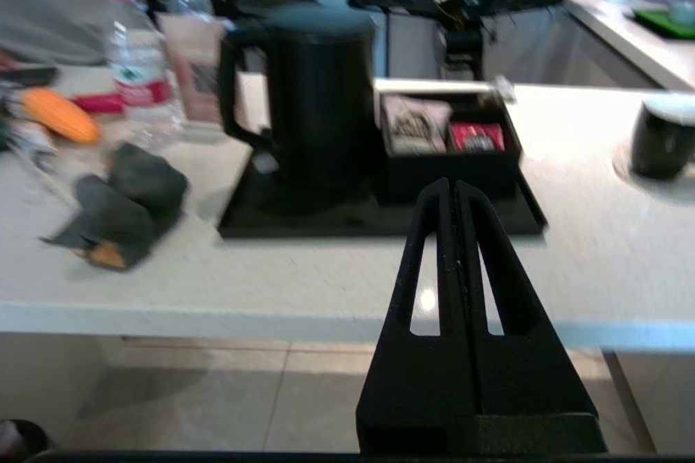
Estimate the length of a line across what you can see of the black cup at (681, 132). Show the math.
Physical size ≈ 10.1 cm
Endpoints: (681, 95), (681, 170)
Size in the image = 170 - 95 = 75 px
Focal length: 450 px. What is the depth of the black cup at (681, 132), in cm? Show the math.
Depth = focal length * physical size / size in the image = 450 * 10.1 / 75 = 60.6 cm
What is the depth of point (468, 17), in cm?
158.5
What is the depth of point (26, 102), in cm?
61.7
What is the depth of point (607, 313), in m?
0.435
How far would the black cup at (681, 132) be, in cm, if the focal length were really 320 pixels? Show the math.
Depth = focal length * physical size / size in the image = 320 * 10.1 / 75 = 43.1 cm
